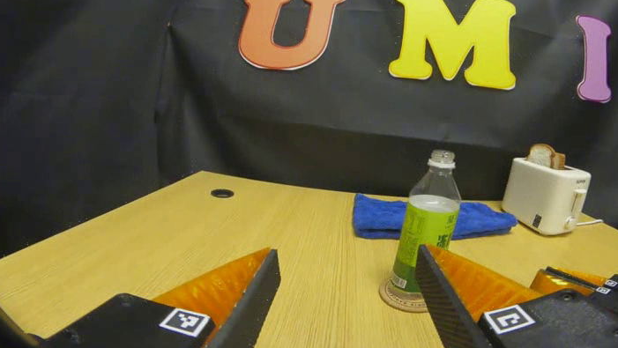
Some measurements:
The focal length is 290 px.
Judging from the image, how far is the round tan coaster at (403, 297) from the spot at pixel (146, 42), in cm?
85.9
how far is the spot at pixel (539, 135) from the spot at pixel (526, 105) in real life
Measure in cm.
9.6
which is nearer, the round tan coaster at (403, 297) or the spot at pixel (526, 105)
round tan coaster at (403, 297)
i need the depth for the spot at pixel (390, 298)
Measure in cm.
28.1
Determine the distance from the spot at pixel (152, 110) to the spot at pixel (431, 41). Measure in cm.
77.6
How far does the camera sit from the spot at pixel (220, 128), in cm?
72.8
Does the gap between the lens and the spot at pixel (539, 135) exceed 90 cm? Reply YES or NO.
NO
